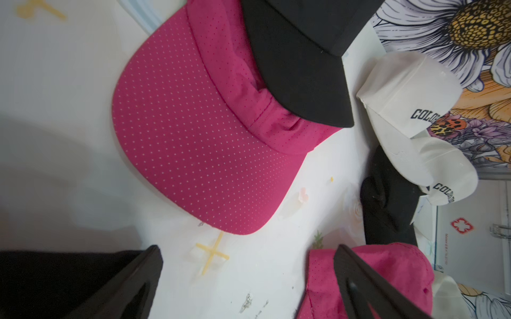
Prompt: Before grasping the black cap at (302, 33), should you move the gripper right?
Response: Yes.

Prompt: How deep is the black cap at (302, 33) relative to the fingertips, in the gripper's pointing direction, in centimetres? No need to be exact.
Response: 15

